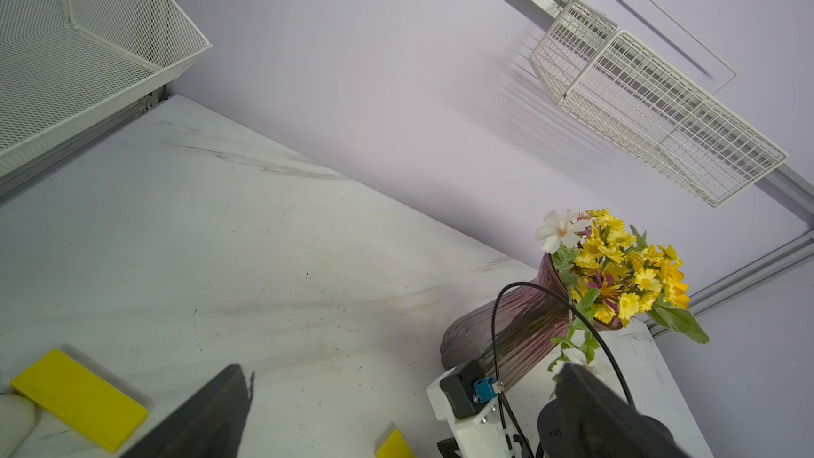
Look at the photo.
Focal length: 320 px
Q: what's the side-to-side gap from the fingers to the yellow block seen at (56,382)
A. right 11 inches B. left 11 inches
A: B
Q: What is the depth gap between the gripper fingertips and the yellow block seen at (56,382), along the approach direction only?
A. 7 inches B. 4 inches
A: B
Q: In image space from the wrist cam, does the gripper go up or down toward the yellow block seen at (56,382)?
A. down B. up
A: A
